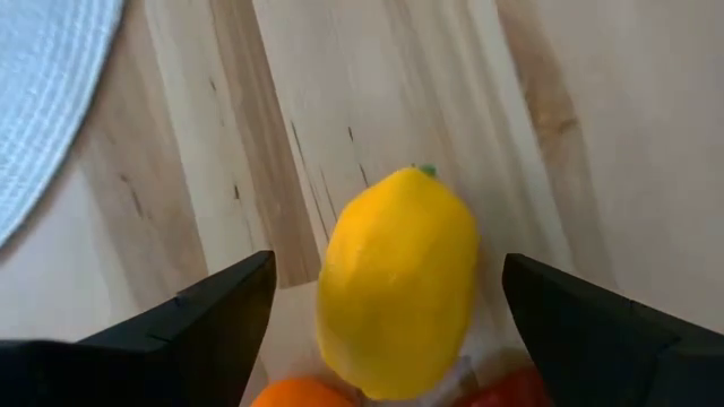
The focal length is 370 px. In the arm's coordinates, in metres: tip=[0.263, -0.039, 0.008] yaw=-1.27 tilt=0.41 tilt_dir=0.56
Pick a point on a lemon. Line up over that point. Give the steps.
Lemon: at (394, 280)
Spot straight below the gripper: (398, 270)
Error right in the image ≈ -0.001 m
Error up in the image ≈ 0.000 m
Image right, in the arm's axes = (cos(yaw), sin(yaw)) = (cos(-1.27), sin(-1.27)) = (0.296, -0.955)
Image up, in the arm's axes = (-sin(yaw), cos(yaw)) = (0.955, 0.296)
Move = error right × image right + error up × image up = -0.001 × (0.296, -0.955) + 0.000 × (0.955, 0.296) = (0.000, 0.001) m
New position = tip + move = (0.263, -0.039) + (0.000, 0.001) = (0.263, -0.038) m
Distance to move = √(0.000² + 0.001²) = 0.001 m
Lined up before the move (within 0.02 m)? 0.001 < 0.02, so yes
